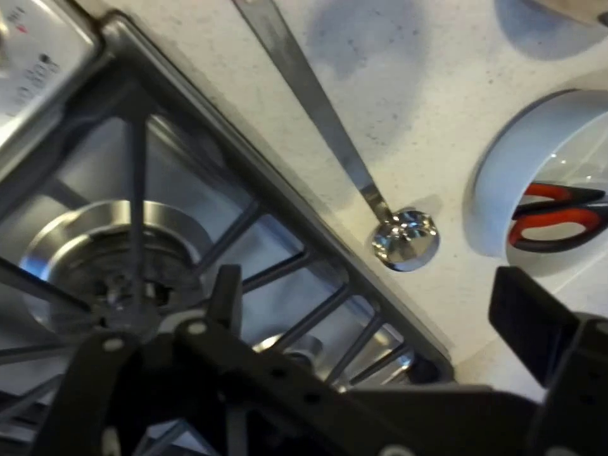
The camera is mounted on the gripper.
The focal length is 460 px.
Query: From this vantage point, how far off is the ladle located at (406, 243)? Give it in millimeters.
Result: Roughly 427 mm.
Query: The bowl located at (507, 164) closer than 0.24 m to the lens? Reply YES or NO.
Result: NO
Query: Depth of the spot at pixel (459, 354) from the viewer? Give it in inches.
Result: Roughly 25.2 in from the viewpoint.
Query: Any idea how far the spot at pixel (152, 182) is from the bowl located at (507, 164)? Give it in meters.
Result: Roughly 0.294 m.
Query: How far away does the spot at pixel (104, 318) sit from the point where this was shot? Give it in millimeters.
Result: Maybe 345 mm.
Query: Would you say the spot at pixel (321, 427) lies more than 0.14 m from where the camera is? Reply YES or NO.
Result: NO
